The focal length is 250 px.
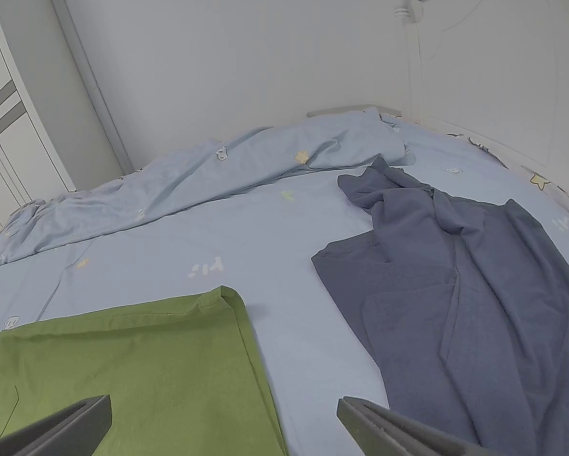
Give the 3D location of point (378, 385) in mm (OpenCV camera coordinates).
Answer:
(82, 120, 175)

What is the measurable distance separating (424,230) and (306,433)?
0.272 metres

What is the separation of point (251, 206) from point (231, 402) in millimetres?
360

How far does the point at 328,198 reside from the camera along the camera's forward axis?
17.99 inches

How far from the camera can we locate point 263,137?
2.128 feet

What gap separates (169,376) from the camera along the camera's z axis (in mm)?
180

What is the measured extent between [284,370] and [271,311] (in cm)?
7.0

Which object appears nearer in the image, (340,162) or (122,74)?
(340,162)

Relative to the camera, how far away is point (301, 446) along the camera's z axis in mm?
138

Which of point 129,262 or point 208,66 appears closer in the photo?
point 129,262

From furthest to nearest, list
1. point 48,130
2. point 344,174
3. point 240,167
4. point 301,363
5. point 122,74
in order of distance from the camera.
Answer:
point 122,74
point 48,130
point 240,167
point 344,174
point 301,363

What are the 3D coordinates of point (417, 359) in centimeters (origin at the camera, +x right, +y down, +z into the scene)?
(11.7, 10.1, 18.4)

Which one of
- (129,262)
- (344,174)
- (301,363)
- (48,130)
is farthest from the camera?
(48,130)

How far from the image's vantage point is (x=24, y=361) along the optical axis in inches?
6.75

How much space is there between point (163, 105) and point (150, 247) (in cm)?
126.6

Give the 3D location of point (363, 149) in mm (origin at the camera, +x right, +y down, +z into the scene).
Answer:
(178, -176, 567)

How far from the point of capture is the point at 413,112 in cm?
94.8

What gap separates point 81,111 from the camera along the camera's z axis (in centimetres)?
106.7

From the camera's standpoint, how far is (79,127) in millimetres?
1033

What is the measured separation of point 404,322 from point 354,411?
0.166 m

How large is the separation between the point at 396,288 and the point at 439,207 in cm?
16.7

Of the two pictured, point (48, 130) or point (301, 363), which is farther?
point (48, 130)

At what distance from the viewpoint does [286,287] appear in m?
0.280
